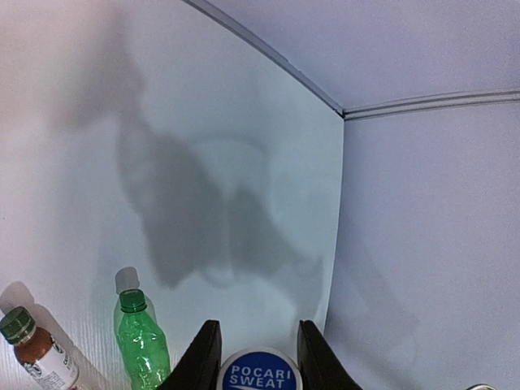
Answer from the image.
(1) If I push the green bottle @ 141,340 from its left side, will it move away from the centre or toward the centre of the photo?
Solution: toward the centre
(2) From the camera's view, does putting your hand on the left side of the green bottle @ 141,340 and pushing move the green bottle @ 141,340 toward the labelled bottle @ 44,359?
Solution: no
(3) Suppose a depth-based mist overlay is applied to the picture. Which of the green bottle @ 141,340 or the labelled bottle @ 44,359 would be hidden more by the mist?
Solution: the green bottle
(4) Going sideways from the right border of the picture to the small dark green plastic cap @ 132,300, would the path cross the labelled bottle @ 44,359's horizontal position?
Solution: no
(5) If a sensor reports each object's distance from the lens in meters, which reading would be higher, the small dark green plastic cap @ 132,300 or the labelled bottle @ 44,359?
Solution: the small dark green plastic cap
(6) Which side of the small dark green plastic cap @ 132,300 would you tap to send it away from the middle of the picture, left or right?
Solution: right
